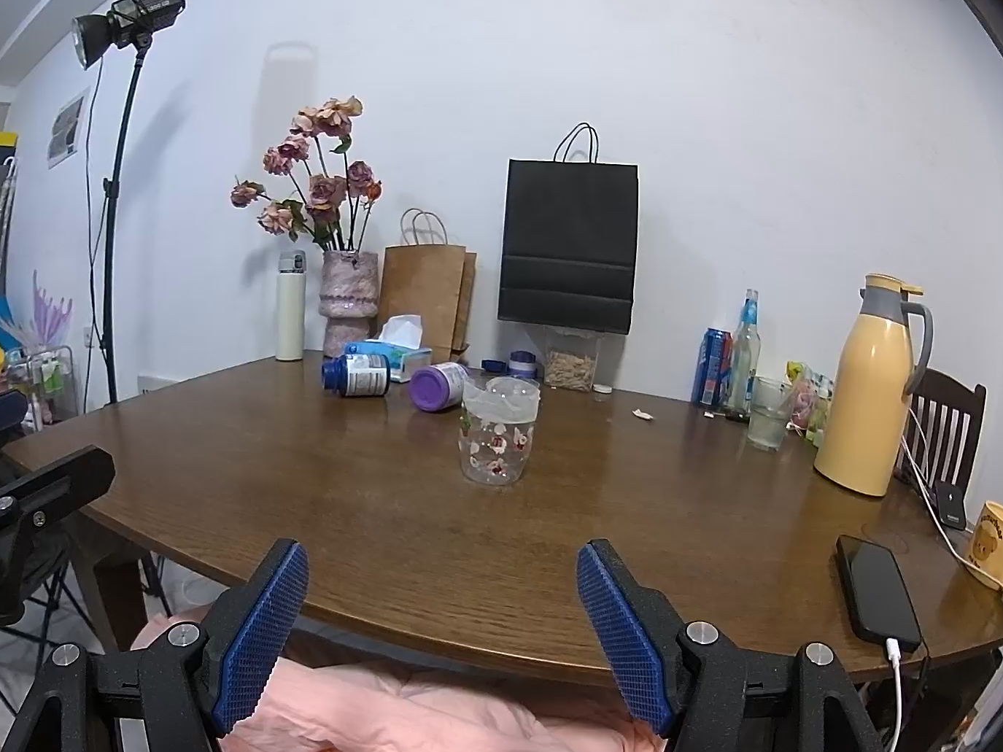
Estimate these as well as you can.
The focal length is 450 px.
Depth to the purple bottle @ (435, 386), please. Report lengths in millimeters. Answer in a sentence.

The z-distance from the camera to the purple bottle @ (435, 386) is 603 millimeters.

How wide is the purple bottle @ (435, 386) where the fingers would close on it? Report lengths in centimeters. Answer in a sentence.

The span of the purple bottle @ (435, 386) from edge to edge is 7.9 centimeters.

